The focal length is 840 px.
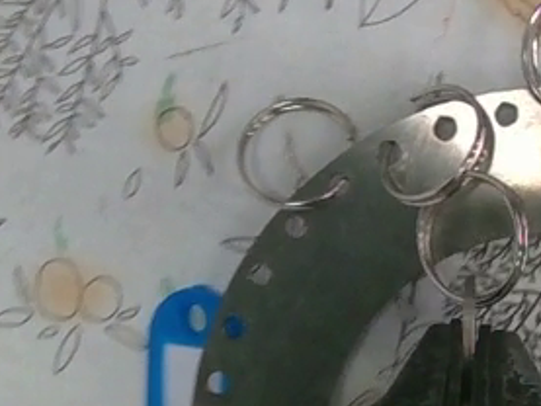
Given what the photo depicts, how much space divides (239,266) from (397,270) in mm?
31

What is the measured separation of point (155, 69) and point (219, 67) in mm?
14

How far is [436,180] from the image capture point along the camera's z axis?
0.506 ft

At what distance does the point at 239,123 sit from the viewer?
0.577 ft

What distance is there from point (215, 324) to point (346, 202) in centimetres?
3.7

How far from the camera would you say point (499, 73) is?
0.15 m

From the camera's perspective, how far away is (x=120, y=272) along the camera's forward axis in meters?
0.19

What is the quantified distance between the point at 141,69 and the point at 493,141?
75 millimetres

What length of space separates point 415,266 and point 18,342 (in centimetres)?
9.0

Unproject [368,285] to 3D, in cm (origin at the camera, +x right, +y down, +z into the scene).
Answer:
(1.9, 1.6, 16.1)

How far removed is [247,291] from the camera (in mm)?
169

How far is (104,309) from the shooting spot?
7.42 inches

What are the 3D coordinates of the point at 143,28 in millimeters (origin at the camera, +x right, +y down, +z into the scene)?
(-24, -35, 184)

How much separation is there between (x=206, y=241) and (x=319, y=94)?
3.8 cm

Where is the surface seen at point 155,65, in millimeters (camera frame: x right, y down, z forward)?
(-22, -28, 183)

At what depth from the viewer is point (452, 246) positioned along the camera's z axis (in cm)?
15.6

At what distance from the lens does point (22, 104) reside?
0.640 feet

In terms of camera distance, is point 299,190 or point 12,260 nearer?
point 299,190

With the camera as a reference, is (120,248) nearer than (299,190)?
No

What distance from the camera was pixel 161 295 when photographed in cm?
18.3
